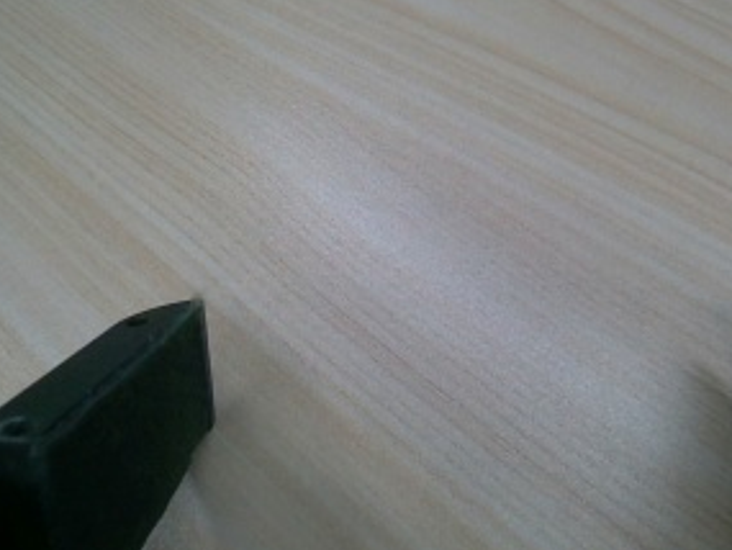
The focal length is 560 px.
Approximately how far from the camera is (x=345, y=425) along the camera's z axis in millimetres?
99

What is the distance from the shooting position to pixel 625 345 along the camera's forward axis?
0.10m

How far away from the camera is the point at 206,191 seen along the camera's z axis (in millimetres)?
126

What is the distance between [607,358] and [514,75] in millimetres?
74

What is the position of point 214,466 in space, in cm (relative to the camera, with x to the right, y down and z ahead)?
(-2.6, 3.3, 9.8)

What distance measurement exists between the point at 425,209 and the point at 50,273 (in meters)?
0.08

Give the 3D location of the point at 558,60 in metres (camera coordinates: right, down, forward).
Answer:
(0.048, -0.054, 0.136)

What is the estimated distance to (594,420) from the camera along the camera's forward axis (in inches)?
3.75

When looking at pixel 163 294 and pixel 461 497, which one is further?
pixel 163 294

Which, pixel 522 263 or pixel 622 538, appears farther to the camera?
pixel 522 263

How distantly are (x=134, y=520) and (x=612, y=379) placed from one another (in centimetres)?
7.9

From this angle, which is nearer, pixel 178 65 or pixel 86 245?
pixel 86 245

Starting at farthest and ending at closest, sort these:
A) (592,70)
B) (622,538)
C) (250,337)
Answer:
(592,70)
(250,337)
(622,538)

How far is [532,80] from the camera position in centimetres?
13.3

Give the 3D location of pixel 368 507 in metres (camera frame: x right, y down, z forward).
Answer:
(0.001, 0.039, 0.093)

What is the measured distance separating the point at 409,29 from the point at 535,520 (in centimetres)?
11.9

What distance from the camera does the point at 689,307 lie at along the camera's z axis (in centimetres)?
10.3

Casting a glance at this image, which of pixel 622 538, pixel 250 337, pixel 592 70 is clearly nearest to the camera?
pixel 622 538

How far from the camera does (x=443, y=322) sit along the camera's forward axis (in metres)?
0.11

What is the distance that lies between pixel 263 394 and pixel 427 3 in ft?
0.36

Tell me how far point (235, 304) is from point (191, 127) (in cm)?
4.8

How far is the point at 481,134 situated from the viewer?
0.417 ft

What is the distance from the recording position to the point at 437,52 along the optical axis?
0.459ft
